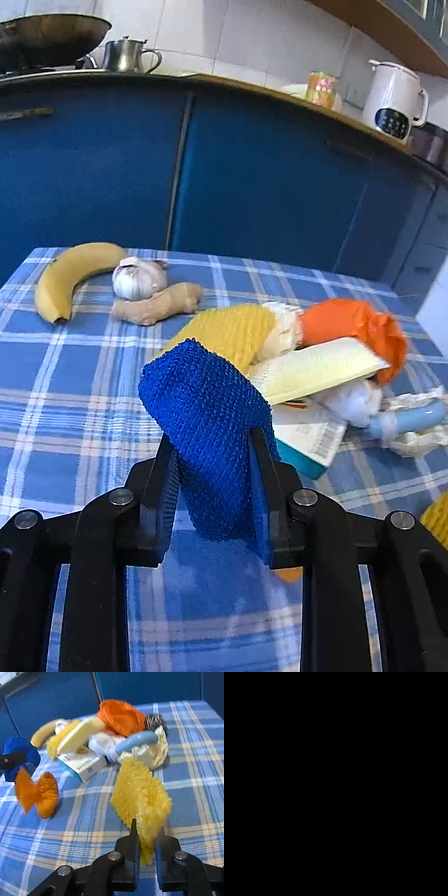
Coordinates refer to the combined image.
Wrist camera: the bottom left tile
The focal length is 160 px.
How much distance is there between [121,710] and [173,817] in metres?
0.174

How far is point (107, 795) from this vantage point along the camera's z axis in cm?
21.0

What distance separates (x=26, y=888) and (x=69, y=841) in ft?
0.282

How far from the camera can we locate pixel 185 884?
0.192 ft

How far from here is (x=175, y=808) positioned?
16.5cm

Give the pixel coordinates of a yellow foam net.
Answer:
[141,797]

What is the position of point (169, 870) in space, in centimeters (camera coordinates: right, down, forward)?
(2.6, 4.2, 6.8)

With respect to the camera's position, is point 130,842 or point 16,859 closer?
point 130,842

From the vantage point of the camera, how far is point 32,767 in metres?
0.219

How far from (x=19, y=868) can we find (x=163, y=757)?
0.242 metres

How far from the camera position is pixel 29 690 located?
0.509 metres

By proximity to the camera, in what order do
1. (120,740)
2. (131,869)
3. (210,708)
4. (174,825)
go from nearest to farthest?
1. (131,869)
2. (174,825)
3. (120,740)
4. (210,708)

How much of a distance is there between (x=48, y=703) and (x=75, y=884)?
660 millimetres

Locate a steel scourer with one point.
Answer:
(155, 722)

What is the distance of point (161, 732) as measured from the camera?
8.02 inches

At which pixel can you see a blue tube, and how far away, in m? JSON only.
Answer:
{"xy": [137, 740], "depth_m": 0.194}

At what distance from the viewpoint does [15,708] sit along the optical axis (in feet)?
1.780

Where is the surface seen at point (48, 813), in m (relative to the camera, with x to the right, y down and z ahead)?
(-0.084, 0.038, 0.201)

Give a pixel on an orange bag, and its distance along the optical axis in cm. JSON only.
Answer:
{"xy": [119, 717], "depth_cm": 23.4}

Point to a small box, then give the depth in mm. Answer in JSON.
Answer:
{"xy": [84, 763], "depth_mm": 247}

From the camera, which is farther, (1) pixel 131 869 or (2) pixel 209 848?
(2) pixel 209 848

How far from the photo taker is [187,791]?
176 mm

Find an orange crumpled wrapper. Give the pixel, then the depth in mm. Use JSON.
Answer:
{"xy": [37, 792], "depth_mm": 197}
